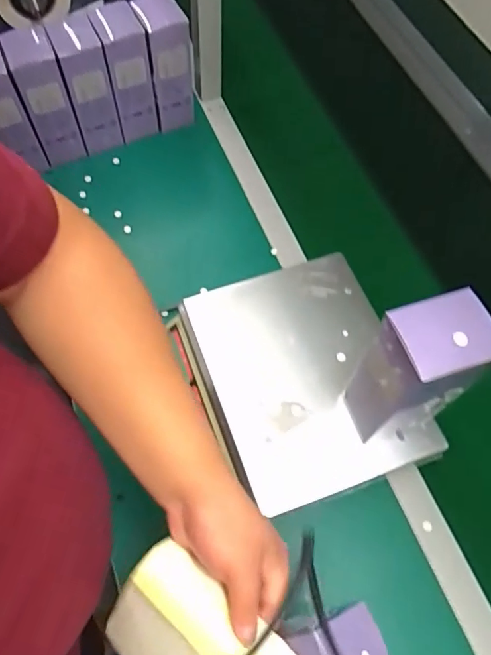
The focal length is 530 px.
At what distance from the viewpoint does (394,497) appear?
65.8cm

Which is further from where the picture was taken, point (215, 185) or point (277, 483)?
point (215, 185)

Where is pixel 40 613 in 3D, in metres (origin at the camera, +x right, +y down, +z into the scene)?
(-0.149, 0.208, 0.384)

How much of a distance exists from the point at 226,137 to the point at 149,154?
0.438 feet

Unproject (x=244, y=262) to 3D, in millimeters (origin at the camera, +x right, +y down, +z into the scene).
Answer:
(-3, -103, 834)

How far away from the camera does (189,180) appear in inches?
34.77

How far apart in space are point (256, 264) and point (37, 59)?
1.401ft

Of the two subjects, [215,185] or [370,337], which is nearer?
[370,337]

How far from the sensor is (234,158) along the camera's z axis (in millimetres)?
884

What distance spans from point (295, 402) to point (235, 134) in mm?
513

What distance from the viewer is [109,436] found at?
0.43 m

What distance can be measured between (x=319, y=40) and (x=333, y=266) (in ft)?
2.65

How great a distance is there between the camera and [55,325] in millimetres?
407

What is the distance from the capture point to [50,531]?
1.324 feet

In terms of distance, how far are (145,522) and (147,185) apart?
0.53 metres

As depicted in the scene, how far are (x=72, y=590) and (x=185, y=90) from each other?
72.2cm

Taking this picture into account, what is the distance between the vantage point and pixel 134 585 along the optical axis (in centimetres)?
41.9

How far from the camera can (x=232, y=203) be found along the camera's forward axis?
871 millimetres

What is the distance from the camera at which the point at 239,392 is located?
61.1cm

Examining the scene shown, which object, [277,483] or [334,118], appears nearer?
[277,483]

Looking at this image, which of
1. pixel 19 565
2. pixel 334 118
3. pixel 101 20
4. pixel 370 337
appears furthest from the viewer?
pixel 334 118

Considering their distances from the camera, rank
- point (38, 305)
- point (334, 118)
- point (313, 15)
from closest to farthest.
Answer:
point (38, 305), point (334, 118), point (313, 15)

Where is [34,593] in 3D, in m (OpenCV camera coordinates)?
(-0.153, 0.192, 0.381)
